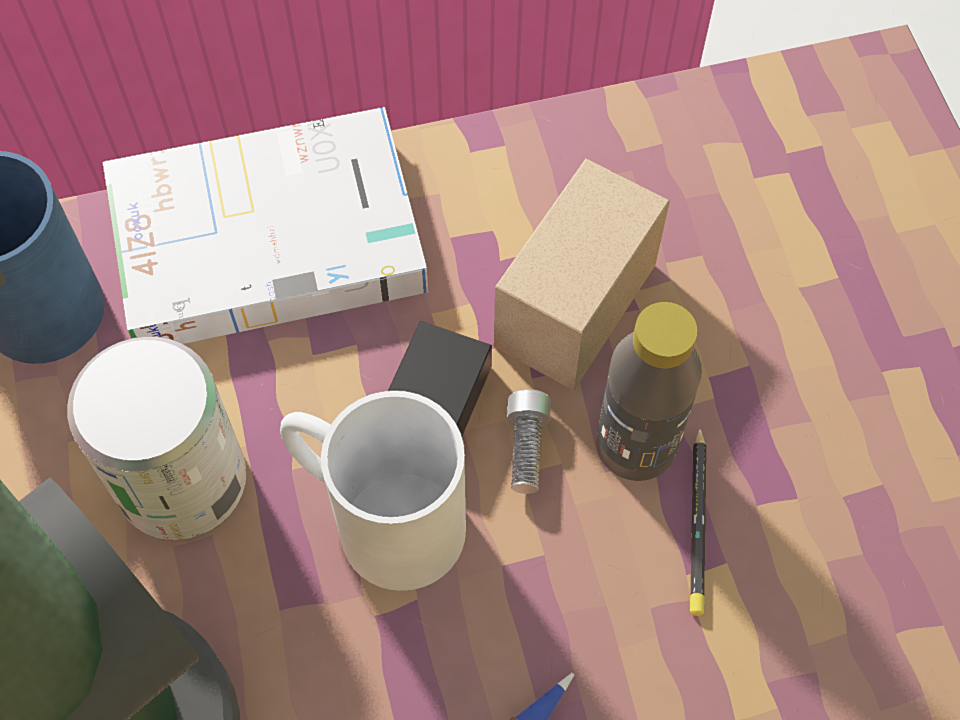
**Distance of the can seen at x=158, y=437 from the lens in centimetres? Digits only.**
67.5

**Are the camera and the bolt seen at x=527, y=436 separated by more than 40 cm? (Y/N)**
Y

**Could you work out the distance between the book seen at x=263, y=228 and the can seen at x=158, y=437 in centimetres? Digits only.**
19.3

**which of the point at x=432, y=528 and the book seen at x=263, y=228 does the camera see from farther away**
book seen at x=263, y=228

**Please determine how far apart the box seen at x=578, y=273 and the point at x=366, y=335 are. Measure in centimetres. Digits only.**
14.3

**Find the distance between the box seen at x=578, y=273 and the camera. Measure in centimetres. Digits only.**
76.0

